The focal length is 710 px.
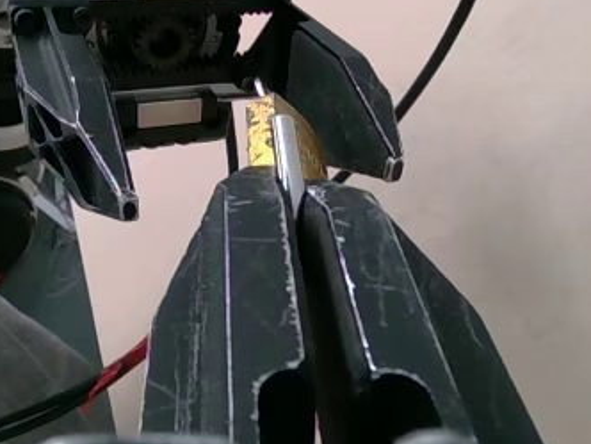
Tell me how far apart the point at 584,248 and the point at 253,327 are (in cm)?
25.5

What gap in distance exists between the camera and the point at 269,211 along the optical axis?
0.078 meters

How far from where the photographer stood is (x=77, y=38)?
159 millimetres

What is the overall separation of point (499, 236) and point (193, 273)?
0.265 m

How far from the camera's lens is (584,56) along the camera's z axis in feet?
1.193

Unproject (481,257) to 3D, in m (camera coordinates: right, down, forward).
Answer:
(0.079, 0.015, 0.315)

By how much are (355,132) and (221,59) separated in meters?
0.061

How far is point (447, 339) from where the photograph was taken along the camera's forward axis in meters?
0.069

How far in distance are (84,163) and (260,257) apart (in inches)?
3.03

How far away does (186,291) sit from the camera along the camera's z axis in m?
0.071

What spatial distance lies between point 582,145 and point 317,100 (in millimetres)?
192

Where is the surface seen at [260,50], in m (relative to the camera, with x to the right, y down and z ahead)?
(-0.010, -0.049, 0.202)

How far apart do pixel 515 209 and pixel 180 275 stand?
0.272 meters

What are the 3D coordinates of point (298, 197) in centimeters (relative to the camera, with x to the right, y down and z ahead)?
(0.0, -0.3, 9.0)

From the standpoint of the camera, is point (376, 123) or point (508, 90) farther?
point (508, 90)

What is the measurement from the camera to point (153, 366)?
0.067 metres

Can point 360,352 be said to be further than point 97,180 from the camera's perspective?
No

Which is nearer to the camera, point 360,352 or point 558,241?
point 360,352

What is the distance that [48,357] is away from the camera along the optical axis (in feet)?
2.957

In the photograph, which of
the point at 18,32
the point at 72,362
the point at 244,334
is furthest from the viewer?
the point at 72,362

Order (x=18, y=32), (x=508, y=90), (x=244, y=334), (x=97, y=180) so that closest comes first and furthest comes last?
(x=244, y=334) < (x=97, y=180) < (x=18, y=32) < (x=508, y=90)

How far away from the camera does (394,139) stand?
5.70 inches

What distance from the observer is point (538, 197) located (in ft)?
1.051
